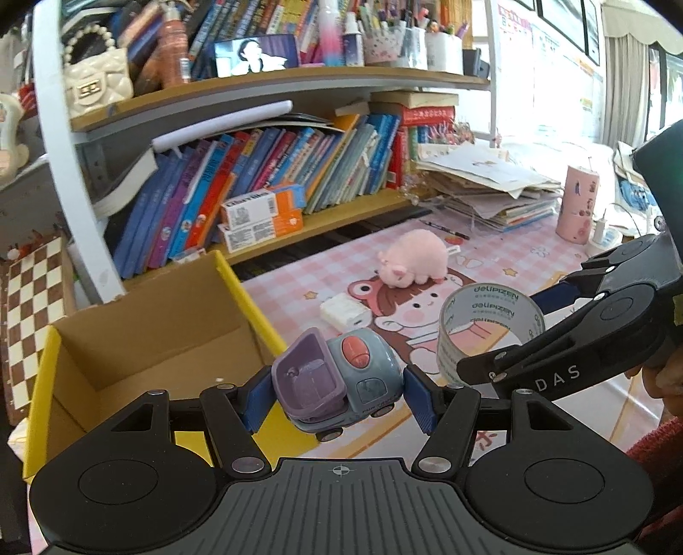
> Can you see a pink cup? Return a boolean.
true
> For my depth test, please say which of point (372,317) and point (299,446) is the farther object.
point (372,317)
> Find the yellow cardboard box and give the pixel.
(239,290)
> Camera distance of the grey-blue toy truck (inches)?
5.0 in
